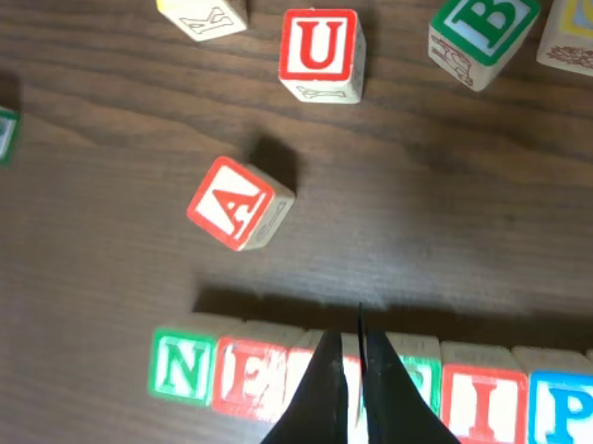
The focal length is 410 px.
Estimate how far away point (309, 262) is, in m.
0.194
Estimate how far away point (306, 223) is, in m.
0.195
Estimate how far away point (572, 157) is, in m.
0.175
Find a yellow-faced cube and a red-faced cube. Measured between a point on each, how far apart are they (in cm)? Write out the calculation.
Yellow-faced cube: pixel (205, 12), depth ≈ 18.0 cm
Red-faced cube: pixel (242, 203), depth ≈ 16.9 cm
Offset across the image ≈ 8.7 cm
Depth offset = 18.0 - 16.9 = 1.1 cm
Straight-line distance = sqrt(offset across the image^2 + depth offset^2) = sqrt(8.7^2 + 1.1^2) = 8.8 cm
